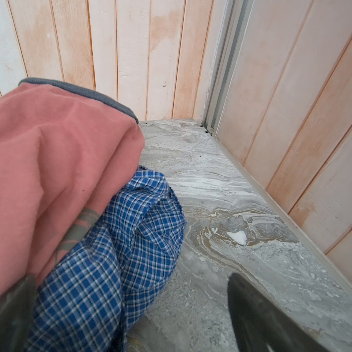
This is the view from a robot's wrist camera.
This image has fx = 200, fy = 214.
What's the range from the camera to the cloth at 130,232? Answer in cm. I'd estimate 13.6 cm.
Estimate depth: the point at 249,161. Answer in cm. Looks like 44.9 cm.
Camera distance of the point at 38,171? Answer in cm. Roughly 8.6 cm.
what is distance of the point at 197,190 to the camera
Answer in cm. Looks like 30.8 cm.
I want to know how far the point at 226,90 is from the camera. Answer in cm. Looks like 48.3 cm.
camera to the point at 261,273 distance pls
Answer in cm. It's roughly 22.8 cm from the lens.
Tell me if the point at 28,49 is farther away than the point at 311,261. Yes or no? yes
